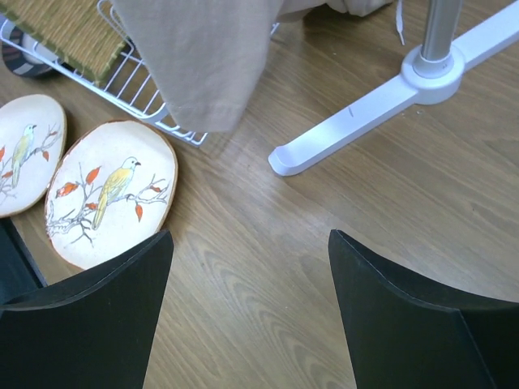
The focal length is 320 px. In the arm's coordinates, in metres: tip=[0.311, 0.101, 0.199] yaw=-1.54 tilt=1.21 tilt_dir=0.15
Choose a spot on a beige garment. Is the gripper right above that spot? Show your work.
Beige garment: at (203, 49)
Where the gripper would land: (310, 271)
Gap right in the image ≈ -0.033 m
Gap up in the image ≈ 0.127 m
Image right, in the arm's axes = (cos(yaw), sin(yaw)) = (cos(-1.54), sin(-1.54)) = (0.031, -1.000)
Image up, in the arm's axes = (-sin(yaw), cos(yaw)) = (1.000, 0.031)
Move = gap right · image right + gap up · image up = -0.033 · (0.031, -1.000) + 0.127 · (1.000, 0.031) = (0.126, 0.037) m
Goal = tip + move = (0.311, 0.101) + (0.126, 0.037) = (0.437, 0.138) m
Distance to move = √(0.126² + 0.037²) = 0.131 m
Lined up (within 0.02 m)? 0.131 ≥ 0.02, so no
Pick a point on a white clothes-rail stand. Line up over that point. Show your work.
White clothes-rail stand: at (433, 69)
Where the gripper would land: (310, 271)
Gap right in the image ≈ 0.135 m
Gap up in the image ≈ 0.177 m
Image right, in the arm's axes = (cos(yaw), sin(yaw)) = (cos(-1.54), sin(-1.54)) = (0.031, -1.000)
Image up, in the arm's axes = (-sin(yaw), cos(yaw)) = (1.000, 0.031)
Move = gap right · image right + gap up · image up = 0.135 · (0.031, -1.000) + 0.177 · (1.000, 0.031) = (0.181, -0.130) m
Goal = tip + move = (0.311, 0.101) + (0.181, -0.130) = (0.492, -0.029) m
Distance to move = √(0.181² + (-0.130)²) = 0.223 m
Lined up before moving (within 0.02 m)? 0.223 ≥ 0.02, so no
